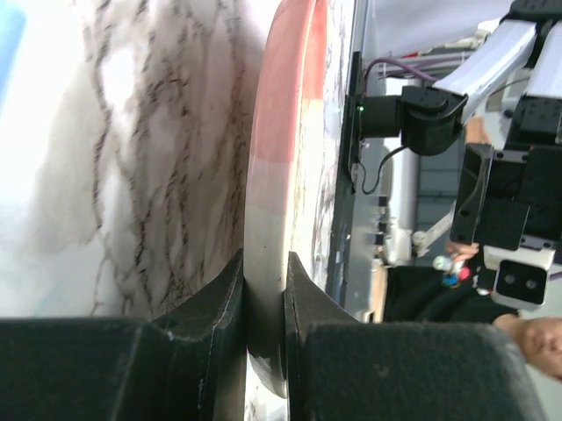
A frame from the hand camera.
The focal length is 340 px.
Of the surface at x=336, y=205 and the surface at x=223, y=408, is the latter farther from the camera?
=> No
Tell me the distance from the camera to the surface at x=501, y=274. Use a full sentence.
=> The z-distance from the camera to the surface at x=501, y=274 is 0.344 m.
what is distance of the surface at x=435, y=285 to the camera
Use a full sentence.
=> The surface at x=435, y=285 sits 1.278 m from the camera.
